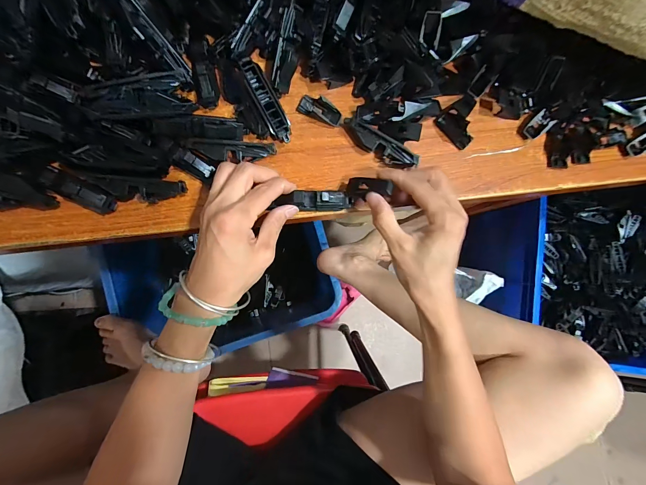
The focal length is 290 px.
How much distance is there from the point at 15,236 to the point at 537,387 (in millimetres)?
535

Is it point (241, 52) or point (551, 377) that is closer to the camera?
point (241, 52)

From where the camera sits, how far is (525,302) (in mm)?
645

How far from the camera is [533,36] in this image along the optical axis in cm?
27.5

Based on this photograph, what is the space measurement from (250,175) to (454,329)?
216 mm

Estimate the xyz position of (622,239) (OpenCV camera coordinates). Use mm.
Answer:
(721, -7, 698)

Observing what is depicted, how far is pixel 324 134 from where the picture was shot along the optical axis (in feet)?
0.940

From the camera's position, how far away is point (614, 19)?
0.747ft

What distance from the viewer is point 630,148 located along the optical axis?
0.319 metres

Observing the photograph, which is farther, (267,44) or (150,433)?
(267,44)

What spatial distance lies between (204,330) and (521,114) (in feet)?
1.241

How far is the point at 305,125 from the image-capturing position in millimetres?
284

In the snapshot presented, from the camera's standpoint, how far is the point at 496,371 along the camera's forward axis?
33.8 cm

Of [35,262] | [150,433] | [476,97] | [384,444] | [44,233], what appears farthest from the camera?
[35,262]

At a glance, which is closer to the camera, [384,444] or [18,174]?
[18,174]

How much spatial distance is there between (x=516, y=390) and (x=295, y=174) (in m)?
0.341

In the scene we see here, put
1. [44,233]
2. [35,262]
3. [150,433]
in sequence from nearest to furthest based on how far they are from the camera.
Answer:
[150,433]
[44,233]
[35,262]

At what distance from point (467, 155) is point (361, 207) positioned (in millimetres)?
126

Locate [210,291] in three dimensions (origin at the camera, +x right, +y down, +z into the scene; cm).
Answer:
(-8.6, 3.8, 22.2)

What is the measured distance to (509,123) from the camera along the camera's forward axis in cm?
30.7

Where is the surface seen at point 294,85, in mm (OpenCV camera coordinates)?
(-28, -155, 286)

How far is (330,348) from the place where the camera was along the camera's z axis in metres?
0.850

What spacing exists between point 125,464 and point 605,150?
1.768 feet
